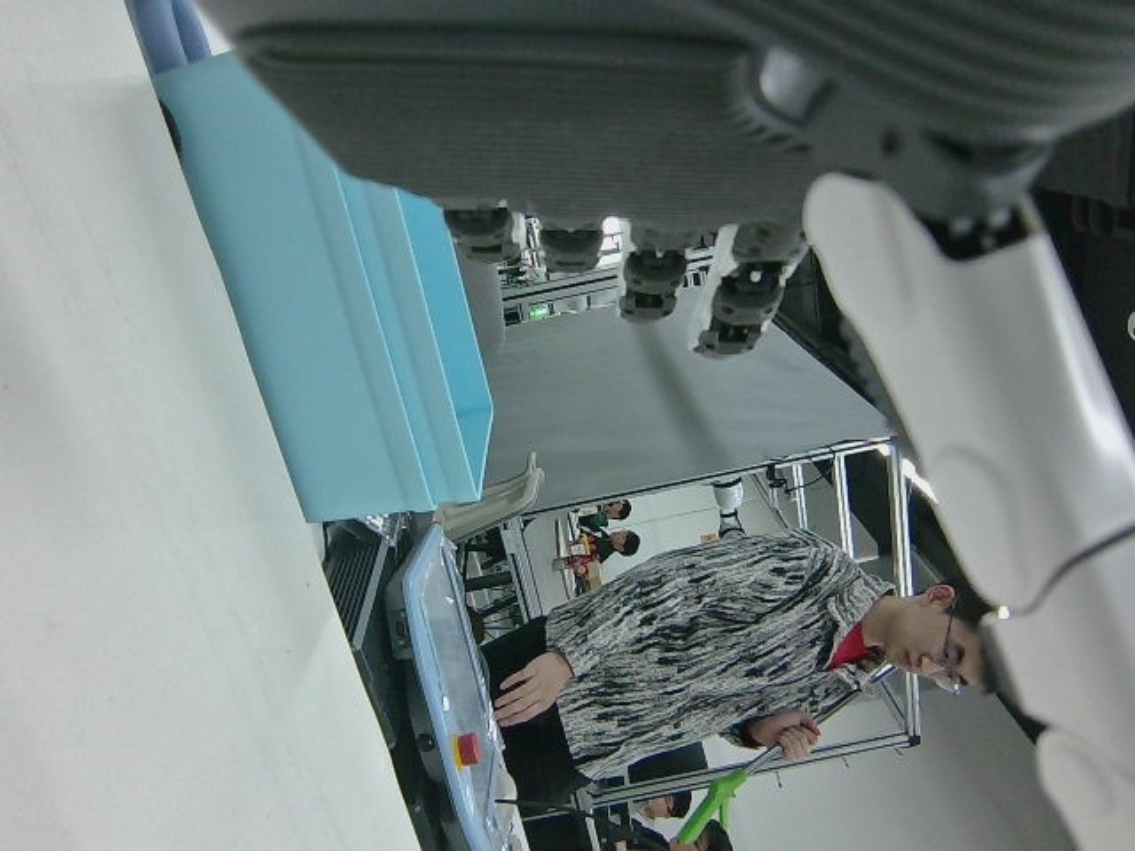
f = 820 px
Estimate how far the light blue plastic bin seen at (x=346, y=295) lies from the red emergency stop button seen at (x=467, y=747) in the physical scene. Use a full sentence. The distance separating the red emergency stop button seen at (x=467, y=747) and the light blue plastic bin seen at (x=346, y=295) is roughly 473 millimeters.
